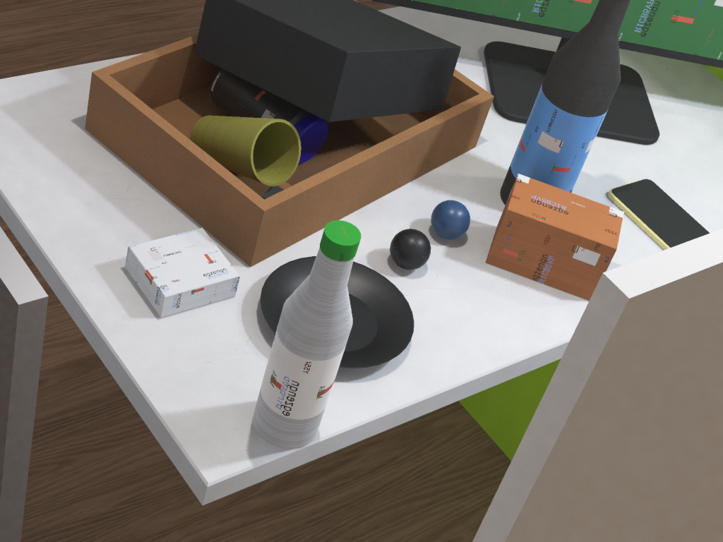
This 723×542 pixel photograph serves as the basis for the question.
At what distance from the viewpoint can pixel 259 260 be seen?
53.19 inches

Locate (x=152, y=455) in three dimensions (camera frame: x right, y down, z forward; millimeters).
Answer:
(-353, 312, 2260)

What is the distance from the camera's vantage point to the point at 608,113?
1.703 meters

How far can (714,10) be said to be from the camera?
64.89 inches

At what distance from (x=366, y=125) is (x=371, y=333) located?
347mm

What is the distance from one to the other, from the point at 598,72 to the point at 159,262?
495 millimetres

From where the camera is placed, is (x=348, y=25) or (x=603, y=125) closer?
(x=348, y=25)

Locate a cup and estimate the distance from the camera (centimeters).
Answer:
(239, 142), 136.0 centimeters

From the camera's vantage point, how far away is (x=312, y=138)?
4.798ft

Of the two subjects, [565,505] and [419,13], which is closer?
[565,505]

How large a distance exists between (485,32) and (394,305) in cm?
60.0

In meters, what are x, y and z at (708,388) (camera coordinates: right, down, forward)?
(0.218, 0.074, 0.838)

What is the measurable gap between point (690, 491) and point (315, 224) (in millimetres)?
555

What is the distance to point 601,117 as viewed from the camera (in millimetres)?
1433

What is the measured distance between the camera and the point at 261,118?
1.373 m

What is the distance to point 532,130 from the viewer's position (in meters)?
1.458

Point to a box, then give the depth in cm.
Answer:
[555,237], 139.4 cm

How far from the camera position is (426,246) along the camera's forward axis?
1.378 metres

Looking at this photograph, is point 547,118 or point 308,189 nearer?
point 308,189
